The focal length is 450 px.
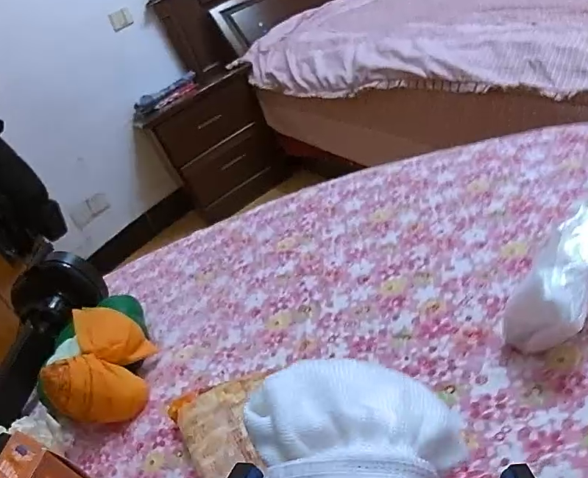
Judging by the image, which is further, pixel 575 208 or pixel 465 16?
pixel 465 16

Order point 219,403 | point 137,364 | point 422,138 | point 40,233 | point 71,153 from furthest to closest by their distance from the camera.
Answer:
point 71,153, point 40,233, point 422,138, point 137,364, point 219,403

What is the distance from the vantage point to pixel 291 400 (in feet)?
0.369

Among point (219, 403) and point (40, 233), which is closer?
point (219, 403)

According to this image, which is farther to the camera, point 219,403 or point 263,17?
point 263,17

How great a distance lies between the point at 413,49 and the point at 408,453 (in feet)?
3.394

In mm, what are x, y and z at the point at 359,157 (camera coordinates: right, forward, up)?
(181, 1309, 241)

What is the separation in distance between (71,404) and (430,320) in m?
0.186

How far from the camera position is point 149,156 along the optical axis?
1.955m

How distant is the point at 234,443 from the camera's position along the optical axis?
15.2 cm

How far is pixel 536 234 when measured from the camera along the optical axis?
0.201m

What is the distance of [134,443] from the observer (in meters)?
0.205

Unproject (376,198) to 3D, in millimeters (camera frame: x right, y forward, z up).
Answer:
(52, 291, 27)

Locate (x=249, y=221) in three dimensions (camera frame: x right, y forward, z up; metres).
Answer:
(-0.033, 0.338, 0.014)

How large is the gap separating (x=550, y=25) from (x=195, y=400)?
99.6 centimetres

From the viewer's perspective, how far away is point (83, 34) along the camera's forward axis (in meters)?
1.659

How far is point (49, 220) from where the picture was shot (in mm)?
1444

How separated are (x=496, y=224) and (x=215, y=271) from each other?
179 mm

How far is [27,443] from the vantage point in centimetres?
18.0

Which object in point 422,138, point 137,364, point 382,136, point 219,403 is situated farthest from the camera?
point 382,136

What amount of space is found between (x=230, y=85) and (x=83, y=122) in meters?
0.667

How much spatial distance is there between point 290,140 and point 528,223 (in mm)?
1533

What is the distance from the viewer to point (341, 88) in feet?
3.867
